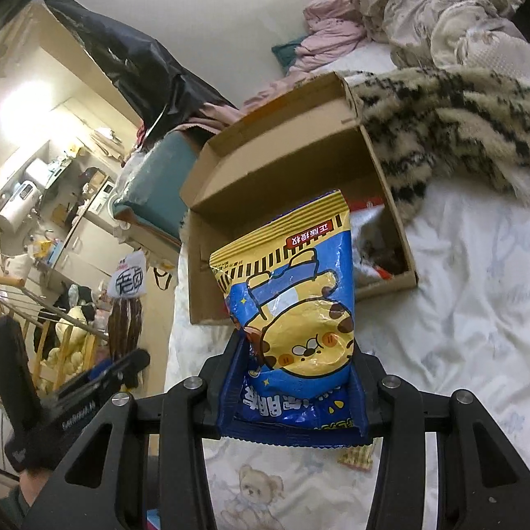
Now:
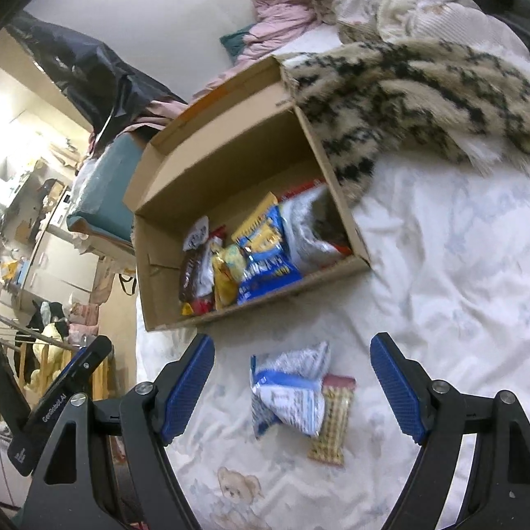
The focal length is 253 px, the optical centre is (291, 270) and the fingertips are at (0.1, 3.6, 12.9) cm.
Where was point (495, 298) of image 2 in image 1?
[528, 322]
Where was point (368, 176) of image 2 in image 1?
[421, 199]
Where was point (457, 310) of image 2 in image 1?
[493, 331]
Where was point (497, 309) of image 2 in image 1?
[529, 333]
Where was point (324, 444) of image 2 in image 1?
[356, 449]
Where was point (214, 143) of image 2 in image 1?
[278, 151]
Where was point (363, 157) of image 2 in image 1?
[418, 179]
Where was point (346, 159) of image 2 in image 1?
[402, 180]
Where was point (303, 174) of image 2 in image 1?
[360, 190]
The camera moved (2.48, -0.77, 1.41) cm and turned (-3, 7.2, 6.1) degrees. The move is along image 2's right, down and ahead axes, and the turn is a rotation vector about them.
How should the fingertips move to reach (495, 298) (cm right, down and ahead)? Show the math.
In image 1: (528, 322)
Lens distortion: too large to triangulate
Estimated depth: about 17.8 cm
Right of the camera: about 19.0 cm
Down from the camera: about 2.6 cm
Offset = (right, down, depth) - fingertips = (19.0, 2.6, 17.8) - (0.1, 3.6, 12.9) = (18.9, -1.0, 4.9) cm
Between the fingers? no
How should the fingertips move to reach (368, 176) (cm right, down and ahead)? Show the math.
In image 1: (421, 199)
Lens distortion: too large to triangulate
Estimated depth: about 29.1 cm
Right of the camera: about 9.6 cm
Down from the camera: about -11.7 cm
Offset = (right, down, depth) - fingertips = (9.6, -11.7, 29.1) - (0.1, 3.6, 12.9) = (9.5, -15.3, 16.2) cm
Between the fingers? no
